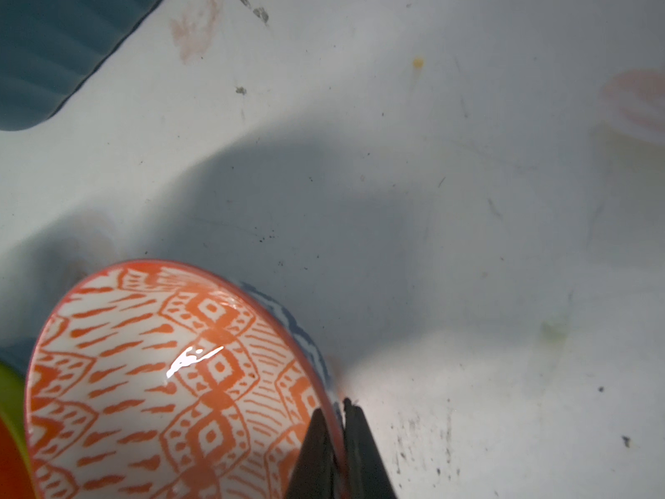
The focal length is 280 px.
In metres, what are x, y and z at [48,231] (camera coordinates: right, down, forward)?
(-0.174, -0.010, 0.169)

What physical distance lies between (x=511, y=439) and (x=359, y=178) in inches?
4.73

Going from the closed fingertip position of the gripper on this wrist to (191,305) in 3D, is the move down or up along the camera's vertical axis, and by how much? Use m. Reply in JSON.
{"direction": "up", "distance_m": 0.032}

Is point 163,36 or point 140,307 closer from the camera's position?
point 140,307

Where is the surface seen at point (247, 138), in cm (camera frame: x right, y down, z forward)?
(-4.1, -5.0, 13.6)

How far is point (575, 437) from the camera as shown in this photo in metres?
0.110

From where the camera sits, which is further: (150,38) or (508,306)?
(150,38)

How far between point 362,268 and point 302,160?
54 millimetres

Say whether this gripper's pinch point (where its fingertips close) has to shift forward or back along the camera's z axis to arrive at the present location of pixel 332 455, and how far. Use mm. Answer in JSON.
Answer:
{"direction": "back", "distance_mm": 21}

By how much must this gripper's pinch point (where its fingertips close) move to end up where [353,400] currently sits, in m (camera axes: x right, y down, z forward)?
(0.011, 0.013, 0.035)

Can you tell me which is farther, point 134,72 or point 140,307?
point 134,72

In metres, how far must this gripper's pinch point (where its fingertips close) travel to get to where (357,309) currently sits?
0.044

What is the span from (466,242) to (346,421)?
0.079 meters

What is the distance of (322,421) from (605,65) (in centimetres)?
15.1

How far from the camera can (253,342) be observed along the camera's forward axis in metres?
0.113

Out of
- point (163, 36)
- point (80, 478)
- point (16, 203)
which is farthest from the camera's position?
point (16, 203)

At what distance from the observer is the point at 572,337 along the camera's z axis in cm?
10.8

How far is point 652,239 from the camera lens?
102mm

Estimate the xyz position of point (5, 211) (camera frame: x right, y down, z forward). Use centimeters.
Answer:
(-21.0, -2.3, 17.7)

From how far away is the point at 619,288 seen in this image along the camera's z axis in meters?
0.105

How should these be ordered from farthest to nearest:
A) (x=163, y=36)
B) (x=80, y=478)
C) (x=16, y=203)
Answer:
1. (x=16, y=203)
2. (x=163, y=36)
3. (x=80, y=478)

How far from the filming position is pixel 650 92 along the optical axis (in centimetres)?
10.1

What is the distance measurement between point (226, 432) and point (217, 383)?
0.019 metres

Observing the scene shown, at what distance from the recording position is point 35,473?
0.099 metres

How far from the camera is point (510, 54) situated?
11.0cm

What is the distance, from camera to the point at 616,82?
0.338 feet

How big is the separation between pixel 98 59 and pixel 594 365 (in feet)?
0.858
